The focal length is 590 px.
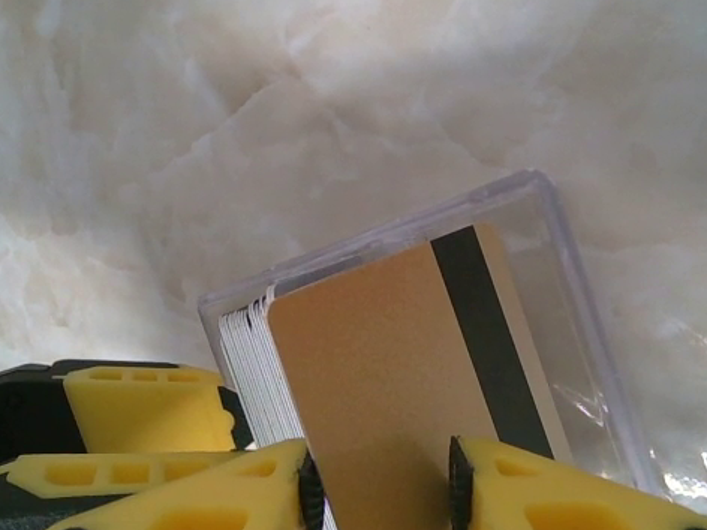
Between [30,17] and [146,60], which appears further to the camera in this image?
[30,17]

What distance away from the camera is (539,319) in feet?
0.481

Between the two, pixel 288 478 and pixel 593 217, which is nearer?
pixel 288 478

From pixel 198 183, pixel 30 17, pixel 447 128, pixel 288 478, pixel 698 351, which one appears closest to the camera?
pixel 288 478

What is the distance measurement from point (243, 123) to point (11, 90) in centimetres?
14.0

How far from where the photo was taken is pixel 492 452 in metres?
0.083

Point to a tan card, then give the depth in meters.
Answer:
(399, 343), 0.091 meters

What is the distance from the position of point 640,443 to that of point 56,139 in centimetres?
24.3

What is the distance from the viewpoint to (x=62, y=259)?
0.267 meters

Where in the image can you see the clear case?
[578,298]

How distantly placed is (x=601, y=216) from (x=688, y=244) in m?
0.019

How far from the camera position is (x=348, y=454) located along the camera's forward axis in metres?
0.087

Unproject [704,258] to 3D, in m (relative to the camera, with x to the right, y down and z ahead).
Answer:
(0.076, -0.001, 0.122)

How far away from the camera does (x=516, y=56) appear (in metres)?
0.136

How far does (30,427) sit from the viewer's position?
0.181 metres

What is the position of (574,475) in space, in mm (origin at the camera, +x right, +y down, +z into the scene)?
(28, 27, 75)

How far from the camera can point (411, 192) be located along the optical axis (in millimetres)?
160

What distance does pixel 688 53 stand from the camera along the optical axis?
0.380 ft
